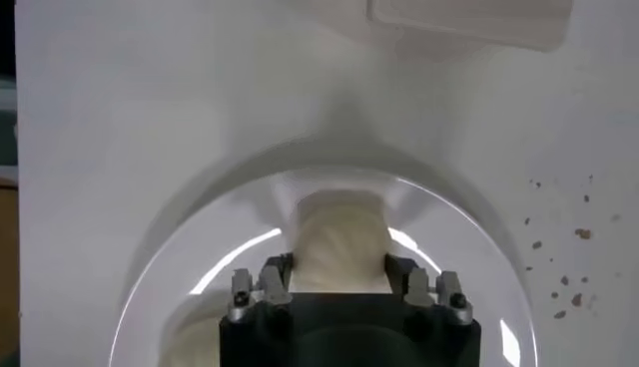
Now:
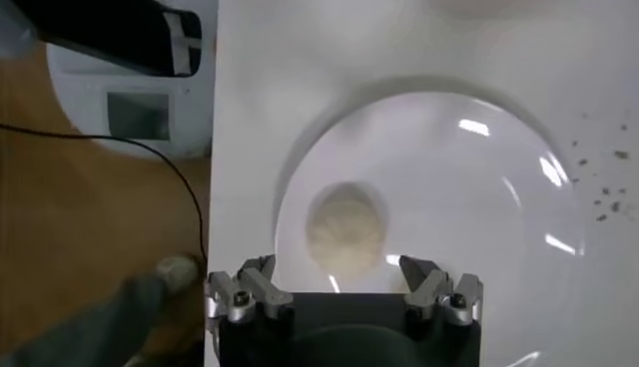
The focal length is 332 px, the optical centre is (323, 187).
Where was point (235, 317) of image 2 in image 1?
on the gripper
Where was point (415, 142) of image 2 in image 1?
hidden
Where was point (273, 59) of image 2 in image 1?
[108, 112]
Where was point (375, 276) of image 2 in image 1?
out of view
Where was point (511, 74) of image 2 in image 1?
[445, 130]
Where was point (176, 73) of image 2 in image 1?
hidden
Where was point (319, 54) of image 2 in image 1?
[175, 105]
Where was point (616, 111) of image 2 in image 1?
[576, 178]
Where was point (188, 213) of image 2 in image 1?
hidden
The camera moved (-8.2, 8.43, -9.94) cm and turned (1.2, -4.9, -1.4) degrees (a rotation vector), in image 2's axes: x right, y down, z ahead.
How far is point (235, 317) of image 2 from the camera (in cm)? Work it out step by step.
In image 1: it moves with the camera, so can't triangulate
Estimated depth ≈ 14.9 cm
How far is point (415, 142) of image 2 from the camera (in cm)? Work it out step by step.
In image 1: hidden, so can't triangulate
Estimated depth ≈ 34.2 cm
